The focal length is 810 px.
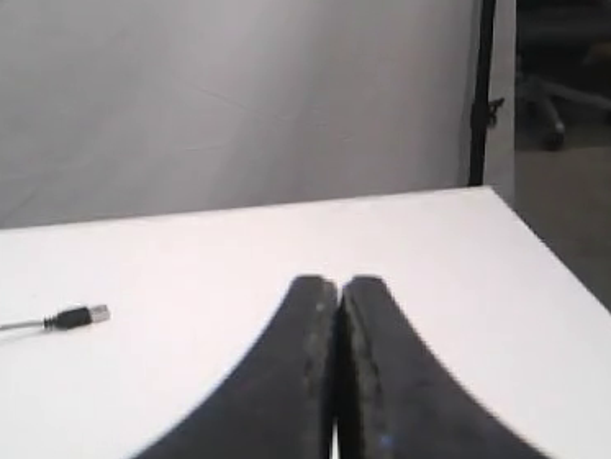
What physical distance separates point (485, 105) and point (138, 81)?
503mm

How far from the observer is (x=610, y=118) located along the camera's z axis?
10.565ft

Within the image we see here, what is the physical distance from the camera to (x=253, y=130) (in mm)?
1152

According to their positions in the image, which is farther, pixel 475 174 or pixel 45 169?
pixel 475 174

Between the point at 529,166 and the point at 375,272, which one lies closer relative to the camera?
the point at 375,272

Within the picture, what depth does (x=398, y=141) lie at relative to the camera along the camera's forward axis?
120.0 cm

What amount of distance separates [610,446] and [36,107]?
2.882 feet

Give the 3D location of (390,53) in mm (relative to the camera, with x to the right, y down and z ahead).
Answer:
(123, -254, 1145)

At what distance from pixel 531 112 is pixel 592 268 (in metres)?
1.235

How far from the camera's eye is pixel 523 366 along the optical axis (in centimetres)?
49.9

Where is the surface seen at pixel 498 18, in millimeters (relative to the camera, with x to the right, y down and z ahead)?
(280, -304, 1138)

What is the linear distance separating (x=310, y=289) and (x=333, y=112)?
106.8cm

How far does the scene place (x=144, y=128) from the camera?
1128mm

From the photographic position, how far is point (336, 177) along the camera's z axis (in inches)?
47.42

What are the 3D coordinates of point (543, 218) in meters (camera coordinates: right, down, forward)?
(0.712, -0.032, 2.412)

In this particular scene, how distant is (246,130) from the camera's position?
1.150 m

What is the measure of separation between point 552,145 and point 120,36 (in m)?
2.224

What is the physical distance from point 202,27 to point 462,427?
1063 mm

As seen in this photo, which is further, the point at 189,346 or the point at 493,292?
the point at 493,292

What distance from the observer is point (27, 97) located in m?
1.079

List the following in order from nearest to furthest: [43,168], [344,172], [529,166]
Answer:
1. [43,168]
2. [344,172]
3. [529,166]

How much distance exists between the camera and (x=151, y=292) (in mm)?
587

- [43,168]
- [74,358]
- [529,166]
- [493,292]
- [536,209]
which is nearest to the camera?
[74,358]
